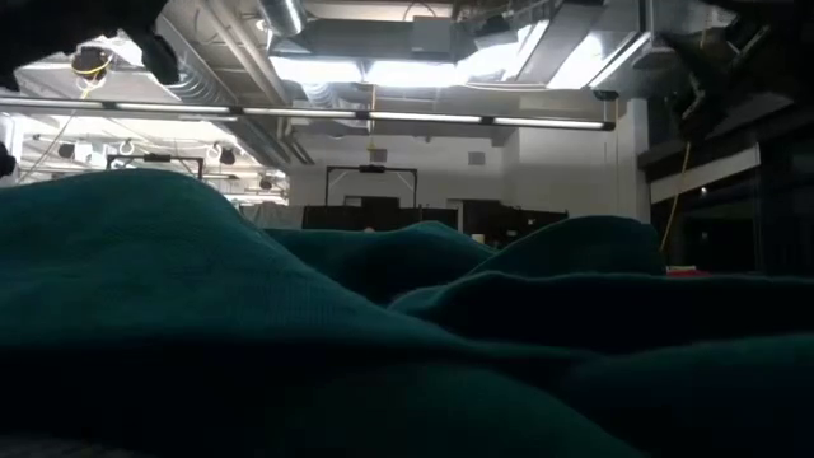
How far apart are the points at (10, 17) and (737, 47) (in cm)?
68.4
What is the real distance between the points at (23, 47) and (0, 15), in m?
0.027
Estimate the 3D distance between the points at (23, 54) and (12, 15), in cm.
3.5
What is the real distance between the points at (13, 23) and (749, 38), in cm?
68.7
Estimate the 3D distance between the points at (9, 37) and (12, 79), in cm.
4.2
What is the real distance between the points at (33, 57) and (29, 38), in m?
0.028
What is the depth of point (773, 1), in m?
0.331
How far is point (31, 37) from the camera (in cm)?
37.4
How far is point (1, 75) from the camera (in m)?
0.382
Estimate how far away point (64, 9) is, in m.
0.365
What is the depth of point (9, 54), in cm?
38.0
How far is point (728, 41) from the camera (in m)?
0.433
